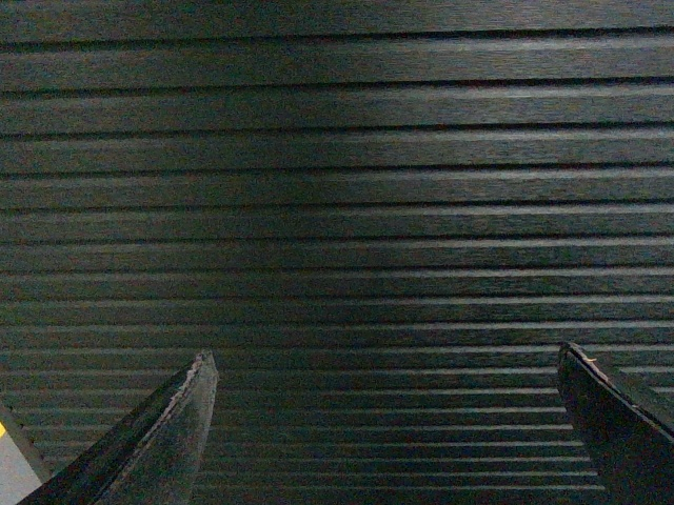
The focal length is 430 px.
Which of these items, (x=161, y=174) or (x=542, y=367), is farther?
(x=542, y=367)

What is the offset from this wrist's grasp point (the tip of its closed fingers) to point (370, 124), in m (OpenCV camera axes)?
(0.004, -0.098, 0.132)

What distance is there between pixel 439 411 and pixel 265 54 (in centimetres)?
28.7

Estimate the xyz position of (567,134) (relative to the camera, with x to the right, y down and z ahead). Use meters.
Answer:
(0.124, -0.072, 0.238)

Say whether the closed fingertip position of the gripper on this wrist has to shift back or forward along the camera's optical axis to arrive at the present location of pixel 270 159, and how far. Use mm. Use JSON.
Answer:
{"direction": "forward", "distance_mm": 141}

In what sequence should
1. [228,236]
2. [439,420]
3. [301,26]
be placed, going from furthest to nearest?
[439,420]
[228,236]
[301,26]

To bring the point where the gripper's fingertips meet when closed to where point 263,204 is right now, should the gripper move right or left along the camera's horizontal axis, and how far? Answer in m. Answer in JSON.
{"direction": "left", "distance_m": 0.059}

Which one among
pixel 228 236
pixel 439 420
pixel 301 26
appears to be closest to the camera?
pixel 301 26

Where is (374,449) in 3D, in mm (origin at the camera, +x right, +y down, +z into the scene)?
(24, 164, 370)

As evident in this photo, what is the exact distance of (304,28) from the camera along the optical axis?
0.210 metres

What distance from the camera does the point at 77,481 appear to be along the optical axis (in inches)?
2.51

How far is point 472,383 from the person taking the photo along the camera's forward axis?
0.329 m

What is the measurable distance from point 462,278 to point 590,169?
0.325 feet

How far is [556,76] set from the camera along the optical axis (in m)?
0.222

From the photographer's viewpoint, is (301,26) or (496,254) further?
(496,254)

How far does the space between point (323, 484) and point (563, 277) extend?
282mm

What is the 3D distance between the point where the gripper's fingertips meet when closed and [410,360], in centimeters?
22.6

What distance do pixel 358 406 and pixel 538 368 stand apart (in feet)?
0.466

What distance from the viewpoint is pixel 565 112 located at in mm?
231

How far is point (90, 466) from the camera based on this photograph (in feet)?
0.218

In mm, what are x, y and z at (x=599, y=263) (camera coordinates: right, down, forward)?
(166, 1, 278)

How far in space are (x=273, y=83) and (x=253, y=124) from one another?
0.024 metres

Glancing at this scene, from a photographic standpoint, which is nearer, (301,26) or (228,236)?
(301,26)

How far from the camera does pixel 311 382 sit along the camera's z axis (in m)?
0.328

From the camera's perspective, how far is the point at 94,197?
0.846ft

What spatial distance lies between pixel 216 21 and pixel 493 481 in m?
0.419

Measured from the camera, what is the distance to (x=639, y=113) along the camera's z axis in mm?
231
